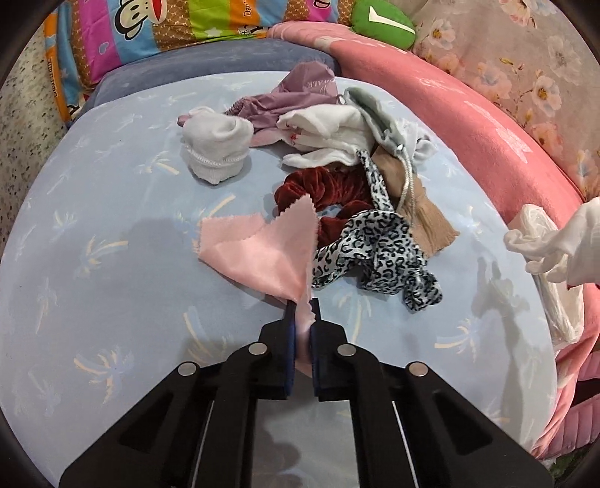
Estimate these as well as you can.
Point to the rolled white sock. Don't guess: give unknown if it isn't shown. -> 217,150
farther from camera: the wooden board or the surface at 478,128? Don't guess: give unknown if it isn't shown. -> unknown
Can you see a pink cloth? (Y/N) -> Y.
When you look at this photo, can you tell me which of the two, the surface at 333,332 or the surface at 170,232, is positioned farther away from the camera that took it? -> The surface at 170,232 is more distant.
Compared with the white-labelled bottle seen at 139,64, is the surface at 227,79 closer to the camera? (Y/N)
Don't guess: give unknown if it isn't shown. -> unknown
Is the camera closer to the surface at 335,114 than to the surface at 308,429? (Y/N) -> N.
